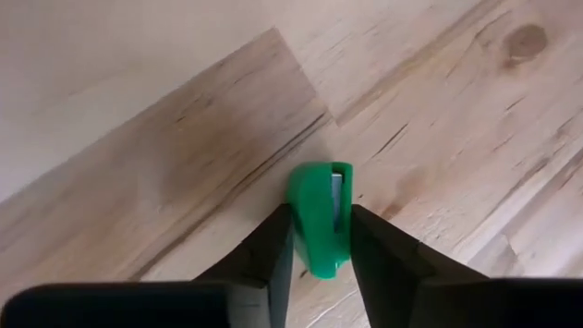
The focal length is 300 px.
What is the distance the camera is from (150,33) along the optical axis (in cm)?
9.6

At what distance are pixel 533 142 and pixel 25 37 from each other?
207 millimetres

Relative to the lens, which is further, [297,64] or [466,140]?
[466,140]

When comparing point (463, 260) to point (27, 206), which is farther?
point (463, 260)

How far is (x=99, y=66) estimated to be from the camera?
0.09 m

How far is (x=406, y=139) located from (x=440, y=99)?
0.080 ft

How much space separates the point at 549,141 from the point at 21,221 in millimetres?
220

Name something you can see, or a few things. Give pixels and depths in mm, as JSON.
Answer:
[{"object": "small green stapler", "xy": [320, 220], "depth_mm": 100}]

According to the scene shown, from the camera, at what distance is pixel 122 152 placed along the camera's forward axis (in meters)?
0.10

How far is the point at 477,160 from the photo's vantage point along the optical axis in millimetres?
135

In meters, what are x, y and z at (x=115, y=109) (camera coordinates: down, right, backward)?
(-0.017, -0.055, -0.094)

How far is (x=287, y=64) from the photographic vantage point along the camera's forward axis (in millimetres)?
109

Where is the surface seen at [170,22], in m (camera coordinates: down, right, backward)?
(-0.046, -0.039, -0.097)

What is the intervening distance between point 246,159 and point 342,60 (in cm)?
5.3

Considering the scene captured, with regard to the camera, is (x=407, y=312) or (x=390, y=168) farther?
(x=390, y=168)

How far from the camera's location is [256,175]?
10.8 centimetres

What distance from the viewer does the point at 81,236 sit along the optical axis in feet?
0.31

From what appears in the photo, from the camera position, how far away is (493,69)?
13.5 centimetres
